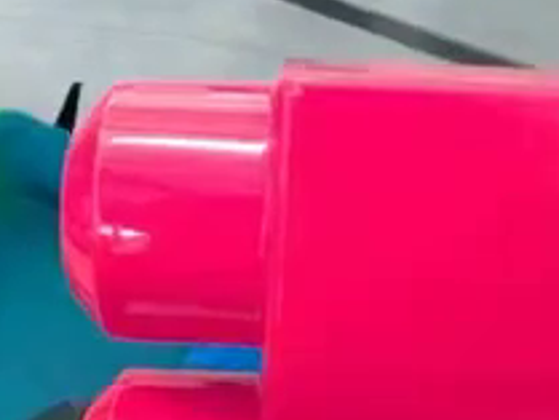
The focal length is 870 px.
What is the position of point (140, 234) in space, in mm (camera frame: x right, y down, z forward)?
(-14, 2, 86)

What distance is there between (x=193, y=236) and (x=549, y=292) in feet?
0.111

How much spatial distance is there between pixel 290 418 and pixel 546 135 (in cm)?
3.5

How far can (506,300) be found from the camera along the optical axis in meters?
0.080

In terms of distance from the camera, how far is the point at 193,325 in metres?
0.089

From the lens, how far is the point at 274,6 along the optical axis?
223.2 centimetres

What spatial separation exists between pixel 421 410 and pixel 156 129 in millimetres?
38

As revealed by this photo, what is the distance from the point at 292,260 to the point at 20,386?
1.345ft

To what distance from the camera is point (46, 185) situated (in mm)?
525

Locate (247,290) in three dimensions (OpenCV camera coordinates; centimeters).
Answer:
(-0.3, 0.8, 8.6)

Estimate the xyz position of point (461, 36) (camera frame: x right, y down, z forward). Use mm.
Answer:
(439, -417, 2180)

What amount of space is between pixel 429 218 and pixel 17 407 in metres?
0.410

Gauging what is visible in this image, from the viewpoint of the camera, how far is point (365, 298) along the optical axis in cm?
8.0

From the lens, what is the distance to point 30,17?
2163 mm

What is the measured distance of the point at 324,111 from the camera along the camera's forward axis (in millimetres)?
78

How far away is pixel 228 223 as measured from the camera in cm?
8.5

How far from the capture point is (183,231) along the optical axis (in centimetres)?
8.6

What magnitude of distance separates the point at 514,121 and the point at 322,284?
0.022m
